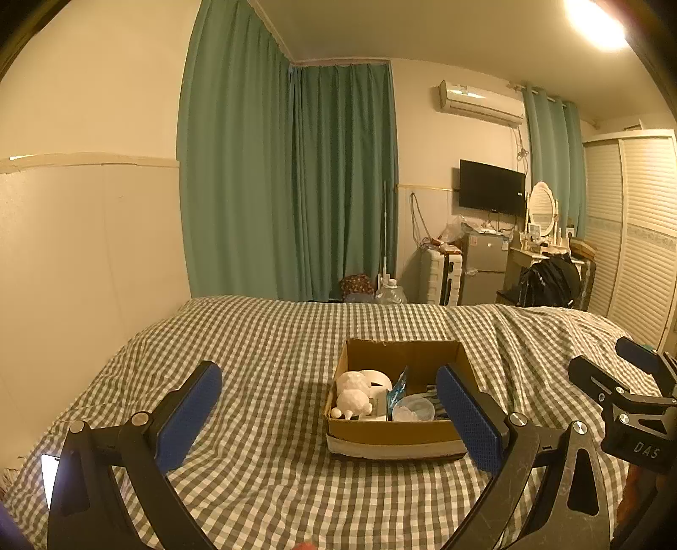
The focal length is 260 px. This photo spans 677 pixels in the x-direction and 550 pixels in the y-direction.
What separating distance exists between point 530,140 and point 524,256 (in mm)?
1322

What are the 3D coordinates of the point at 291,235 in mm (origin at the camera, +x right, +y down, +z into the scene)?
(-342, -479, 2281)

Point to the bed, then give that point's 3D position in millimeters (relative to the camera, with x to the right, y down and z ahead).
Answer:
(262, 339), at (-170, 127, 641)

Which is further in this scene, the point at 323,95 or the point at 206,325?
the point at 323,95

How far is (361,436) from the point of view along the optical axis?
0.993ft

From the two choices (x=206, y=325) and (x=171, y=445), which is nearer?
(x=171, y=445)

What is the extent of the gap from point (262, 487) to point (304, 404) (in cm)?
19.2

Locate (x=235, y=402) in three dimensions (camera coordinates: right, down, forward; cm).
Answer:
(-18.1, 21.8, 44.5)

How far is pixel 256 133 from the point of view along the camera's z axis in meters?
1.343

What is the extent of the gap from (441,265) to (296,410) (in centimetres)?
174.5

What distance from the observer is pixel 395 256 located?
7.745 feet

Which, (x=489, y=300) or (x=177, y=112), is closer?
(x=177, y=112)

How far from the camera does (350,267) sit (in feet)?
8.341

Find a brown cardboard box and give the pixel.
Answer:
[398,406]

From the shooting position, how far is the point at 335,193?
2.340 meters

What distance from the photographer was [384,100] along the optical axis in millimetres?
1961

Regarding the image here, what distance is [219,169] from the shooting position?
3.480 feet

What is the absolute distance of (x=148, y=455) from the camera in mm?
49

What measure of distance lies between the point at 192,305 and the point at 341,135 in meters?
2.135
